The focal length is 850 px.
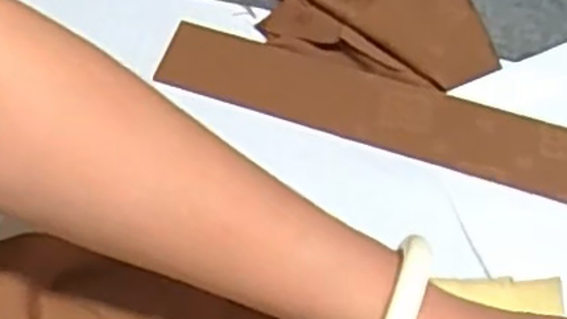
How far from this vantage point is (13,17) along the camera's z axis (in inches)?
13.11

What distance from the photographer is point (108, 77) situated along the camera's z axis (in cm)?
34.8

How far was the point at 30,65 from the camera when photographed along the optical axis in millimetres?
328

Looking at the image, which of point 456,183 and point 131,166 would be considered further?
point 456,183

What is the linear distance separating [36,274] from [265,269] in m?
0.177

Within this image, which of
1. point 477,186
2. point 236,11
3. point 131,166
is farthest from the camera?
point 236,11

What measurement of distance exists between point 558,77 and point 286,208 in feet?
1.077

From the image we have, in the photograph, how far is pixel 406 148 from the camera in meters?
0.611

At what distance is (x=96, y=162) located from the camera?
34.0 cm

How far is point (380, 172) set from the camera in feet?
2.033

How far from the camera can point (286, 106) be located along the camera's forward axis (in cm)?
62.8

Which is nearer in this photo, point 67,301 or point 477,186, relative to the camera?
point 67,301

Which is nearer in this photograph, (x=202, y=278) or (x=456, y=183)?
(x=202, y=278)

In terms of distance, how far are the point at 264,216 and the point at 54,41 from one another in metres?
0.113

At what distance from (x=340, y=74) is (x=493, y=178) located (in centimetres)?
13.2

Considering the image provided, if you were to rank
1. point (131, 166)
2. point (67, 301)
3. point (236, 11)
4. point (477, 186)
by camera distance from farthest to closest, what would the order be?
1. point (236, 11)
2. point (477, 186)
3. point (67, 301)
4. point (131, 166)

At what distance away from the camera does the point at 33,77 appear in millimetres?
328

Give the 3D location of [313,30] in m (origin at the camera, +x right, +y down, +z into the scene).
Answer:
(0.022, -0.097, 0.642)

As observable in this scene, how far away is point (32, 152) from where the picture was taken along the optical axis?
0.330 m

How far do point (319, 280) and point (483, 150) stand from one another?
0.903 feet

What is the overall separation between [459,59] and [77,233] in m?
0.366

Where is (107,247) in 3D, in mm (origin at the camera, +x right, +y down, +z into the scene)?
(-75, 37, 361)

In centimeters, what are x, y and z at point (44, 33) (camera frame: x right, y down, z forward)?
(-9.6, -5.1, 33.8)
